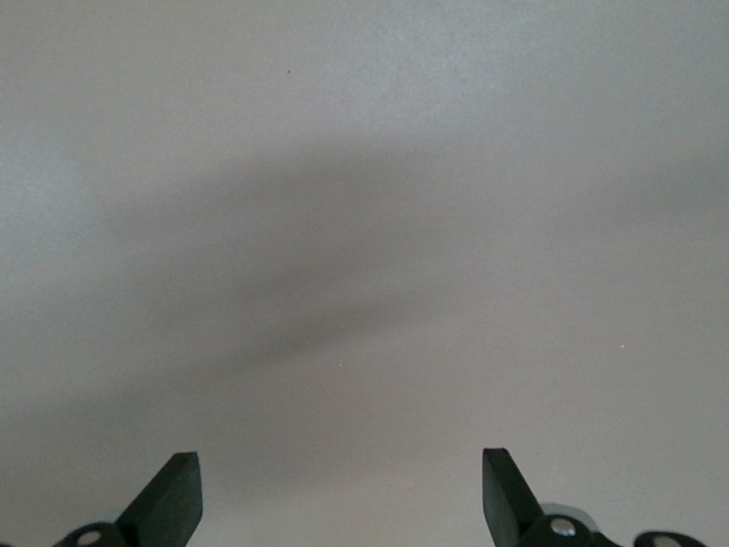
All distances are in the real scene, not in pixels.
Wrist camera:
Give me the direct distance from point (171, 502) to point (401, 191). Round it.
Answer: 26 cm.
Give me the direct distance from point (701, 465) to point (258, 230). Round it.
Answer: 44 cm.
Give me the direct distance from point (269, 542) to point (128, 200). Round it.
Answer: 34 cm.
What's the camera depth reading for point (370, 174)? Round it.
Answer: 35 cm.
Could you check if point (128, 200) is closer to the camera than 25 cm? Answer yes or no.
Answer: No.
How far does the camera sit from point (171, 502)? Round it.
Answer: 13 cm.
